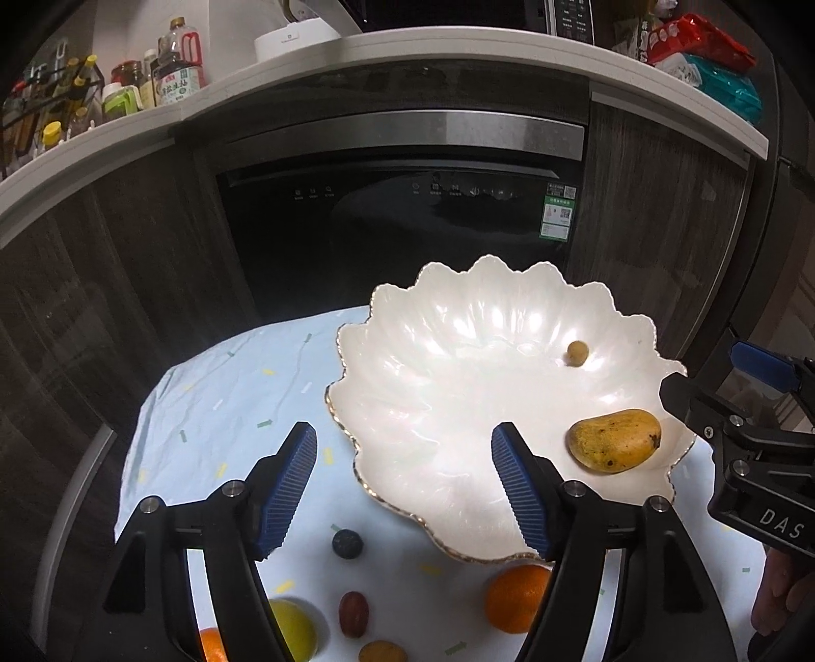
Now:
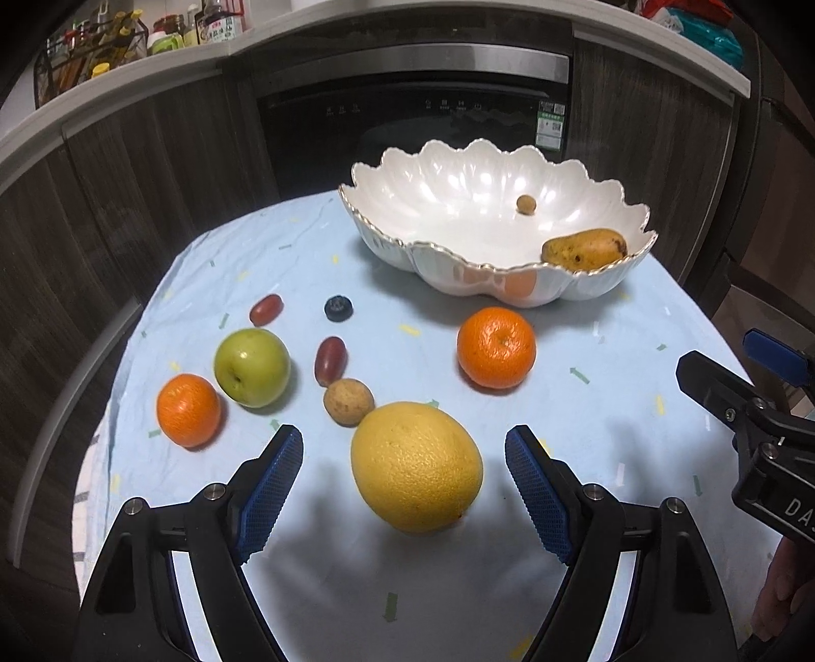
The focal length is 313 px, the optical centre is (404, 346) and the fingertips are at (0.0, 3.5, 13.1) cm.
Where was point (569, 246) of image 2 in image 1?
[602, 448]
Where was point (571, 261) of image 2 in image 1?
[602, 465]
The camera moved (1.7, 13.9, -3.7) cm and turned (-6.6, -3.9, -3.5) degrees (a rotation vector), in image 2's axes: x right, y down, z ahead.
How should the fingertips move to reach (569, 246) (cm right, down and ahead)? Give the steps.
In image 1: (602, 448)
Lens distortion: too large to triangulate
Depth ≈ 21.4 cm
Right of the camera ≈ 13.0 cm
Down from the camera ≈ -7.9 cm
From the fingertips = (right, down, depth) - fingertips = (13.0, -7.9, 21.4) - (0.0, 3.5, 13.1) = (13.0, -11.4, 8.3) cm
Would the fingertips close on that exact spot? no
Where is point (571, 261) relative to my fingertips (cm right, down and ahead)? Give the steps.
In image 1: (602, 465)
Lens distortion: too large to triangulate
Depth ≈ 21.5 cm
Right of the camera ≈ 13.2 cm
Down from the camera ≈ -6.7 cm
From the fingertips = (right, down, depth) - fingertips = (13.2, -6.7, 21.5) - (0.0, 3.5, 13.1) = (13.2, -10.2, 8.4) cm
Would the fingertips close on that exact spot? no
